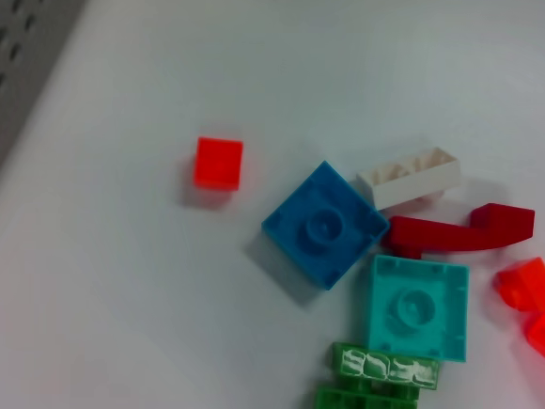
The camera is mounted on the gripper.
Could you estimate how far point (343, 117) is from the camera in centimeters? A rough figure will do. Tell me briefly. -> Maybe 21 centimeters.
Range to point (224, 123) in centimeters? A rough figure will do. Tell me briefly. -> Estimated at 21 centimeters.
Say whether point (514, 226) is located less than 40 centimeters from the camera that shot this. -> yes
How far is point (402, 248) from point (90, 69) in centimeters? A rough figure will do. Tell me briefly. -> Straight line: 13 centimeters.
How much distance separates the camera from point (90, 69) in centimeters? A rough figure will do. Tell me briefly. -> Approximately 21 centimeters.
